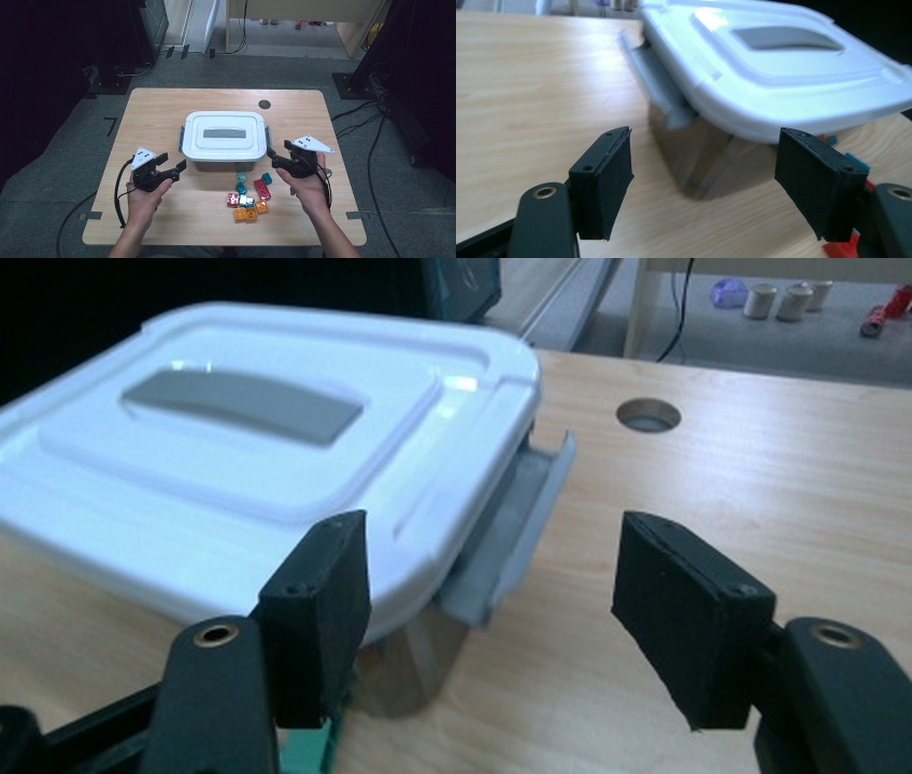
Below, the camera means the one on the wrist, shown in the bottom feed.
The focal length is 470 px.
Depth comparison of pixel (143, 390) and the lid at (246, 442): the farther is pixel (143, 390).
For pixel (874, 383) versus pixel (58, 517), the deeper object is pixel (874, 383).
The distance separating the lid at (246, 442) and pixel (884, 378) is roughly 194.5 cm.
